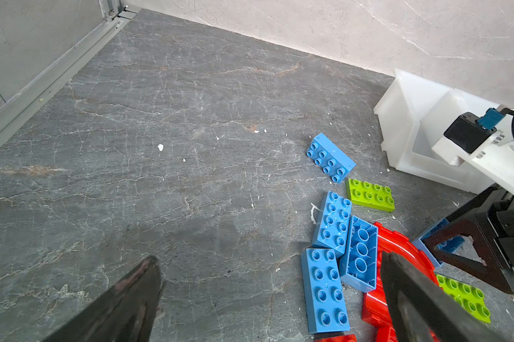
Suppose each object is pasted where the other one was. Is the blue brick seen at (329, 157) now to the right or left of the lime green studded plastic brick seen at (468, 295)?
right
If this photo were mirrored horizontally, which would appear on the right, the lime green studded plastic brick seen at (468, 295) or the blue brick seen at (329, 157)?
the blue brick
